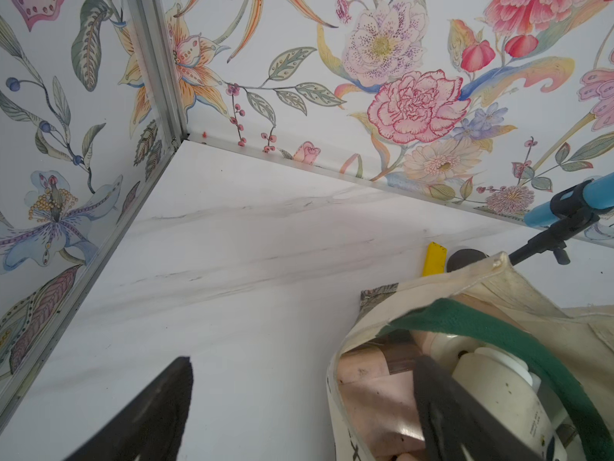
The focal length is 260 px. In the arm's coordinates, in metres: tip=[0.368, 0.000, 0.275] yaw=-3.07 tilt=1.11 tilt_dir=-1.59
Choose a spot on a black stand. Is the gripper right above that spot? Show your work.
Black stand: at (575, 213)
Where the gripper would land: (263, 410)
Error right in the picture ≈ 0.358 m
Error up in the picture ≈ 0.186 m
Picture right, in the arm's axes = (cos(yaw), sin(yaw)) = (cos(-3.07), sin(-3.07)) = (-0.997, -0.072)
Picture up, in the arm's axes = (-sin(yaw), cos(yaw)) = (0.072, -0.997)
Move = error right × picture right + error up × picture up = 0.358 × (-0.997, -0.072) + 0.186 × (0.072, -0.997) = (-0.344, -0.211) m
Goal = tip + move = (0.368, 0.000) + (-0.344, -0.211) = (0.024, -0.211) m
Distance to move = √((-0.344)² + (-0.211)²) = 0.404 m
Lined up (within 0.02 m)? 0.404 ≥ 0.02, so no
